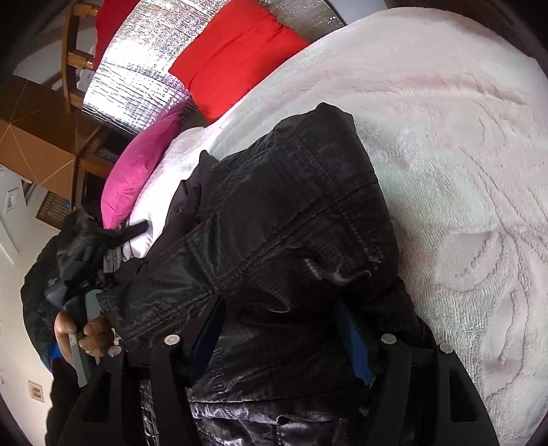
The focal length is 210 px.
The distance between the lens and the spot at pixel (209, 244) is 14.0 centimetres.
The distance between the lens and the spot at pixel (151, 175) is 49.8 centimetres.
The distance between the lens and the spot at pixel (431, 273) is 8.8 centimetres.
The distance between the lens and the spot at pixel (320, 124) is 11.3 centimetres.
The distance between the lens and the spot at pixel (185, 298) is 13.9 centimetres.
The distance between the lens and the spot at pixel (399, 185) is 11.3 centimetres.
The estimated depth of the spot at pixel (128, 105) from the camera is 60.0 centimetres.
